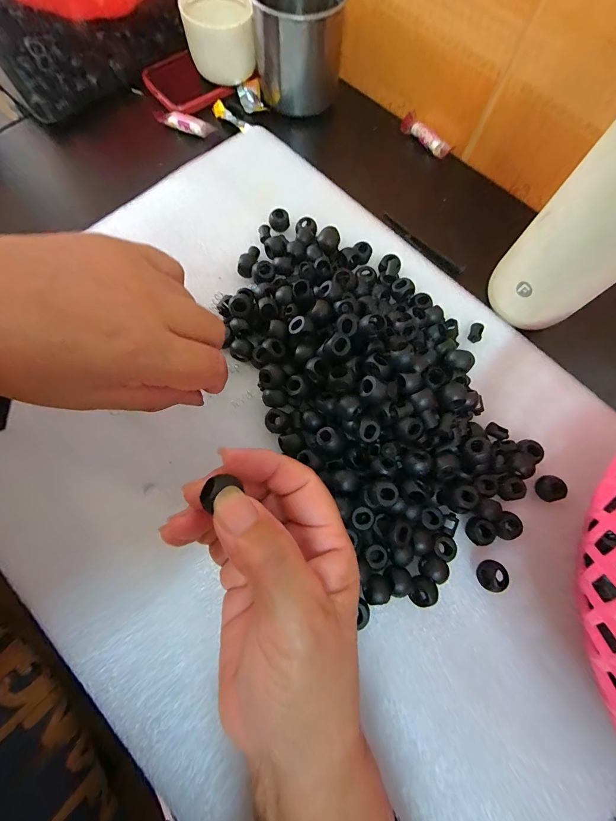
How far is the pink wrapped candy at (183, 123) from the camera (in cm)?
33.2
